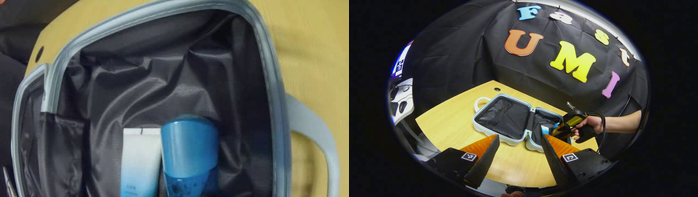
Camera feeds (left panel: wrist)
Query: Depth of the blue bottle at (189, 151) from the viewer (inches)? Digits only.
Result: 4.6
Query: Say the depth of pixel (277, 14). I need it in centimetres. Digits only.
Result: 18.9
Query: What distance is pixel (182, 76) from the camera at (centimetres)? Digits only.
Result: 16.8
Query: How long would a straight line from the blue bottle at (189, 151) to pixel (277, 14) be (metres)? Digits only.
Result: 0.201
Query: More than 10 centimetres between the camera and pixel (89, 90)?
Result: yes
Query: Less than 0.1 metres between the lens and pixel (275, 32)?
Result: no
